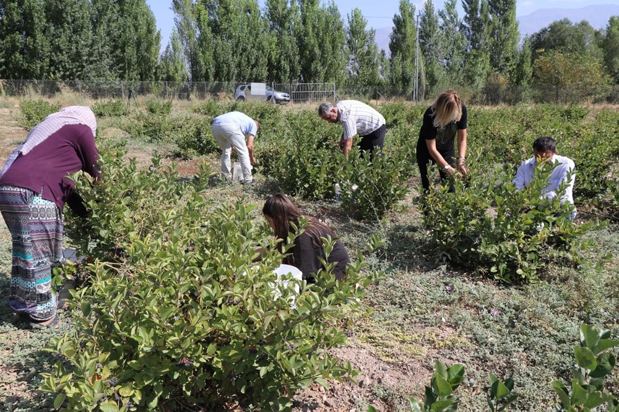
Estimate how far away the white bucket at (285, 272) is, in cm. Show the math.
Edge pixels: (275, 268), (300, 281)
Actual size ≈ 15.9 cm
Apparent size = sqrt((300 - 275)^2 + (281 - 268)^2) = 28 px
Focal length ≈ 470 px
Depth = focal length * actual size / apparent size = 470 * 15.9 / 28 = 266.9 cm
